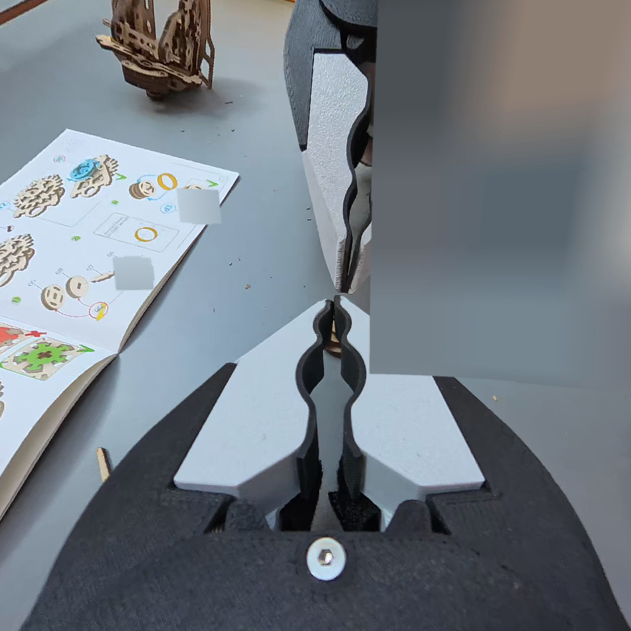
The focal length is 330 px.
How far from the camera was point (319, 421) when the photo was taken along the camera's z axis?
16.3 cm

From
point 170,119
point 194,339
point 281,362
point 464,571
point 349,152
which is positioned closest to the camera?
point 464,571

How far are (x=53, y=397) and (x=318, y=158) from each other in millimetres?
158

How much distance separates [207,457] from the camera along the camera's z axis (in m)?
0.07

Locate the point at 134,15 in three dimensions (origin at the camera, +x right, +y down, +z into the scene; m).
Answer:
(-0.129, -0.216, 0.258)

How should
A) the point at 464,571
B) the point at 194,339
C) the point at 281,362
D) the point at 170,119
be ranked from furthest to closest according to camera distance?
the point at 170,119 → the point at 194,339 → the point at 281,362 → the point at 464,571

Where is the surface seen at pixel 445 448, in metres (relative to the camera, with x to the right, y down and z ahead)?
(0.029, 0.029, 0.068)

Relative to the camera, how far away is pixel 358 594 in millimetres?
44

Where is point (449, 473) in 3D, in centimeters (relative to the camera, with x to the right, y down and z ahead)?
(2.7, 3.2, 6.3)

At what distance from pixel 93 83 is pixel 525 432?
42.7 cm

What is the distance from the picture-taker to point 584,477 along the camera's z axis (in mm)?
149

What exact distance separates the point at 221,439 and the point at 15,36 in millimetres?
481

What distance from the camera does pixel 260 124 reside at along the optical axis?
289mm

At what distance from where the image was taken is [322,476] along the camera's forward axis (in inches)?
5.87

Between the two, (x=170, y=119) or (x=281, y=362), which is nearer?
(x=281, y=362)

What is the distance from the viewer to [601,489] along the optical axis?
0.15 m

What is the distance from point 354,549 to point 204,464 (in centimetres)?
3.5

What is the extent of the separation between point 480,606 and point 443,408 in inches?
1.59

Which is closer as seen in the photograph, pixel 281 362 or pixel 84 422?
pixel 281 362

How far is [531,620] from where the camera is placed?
0.131 feet

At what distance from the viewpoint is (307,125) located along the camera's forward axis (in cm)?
15.1

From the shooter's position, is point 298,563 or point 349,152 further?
point 349,152
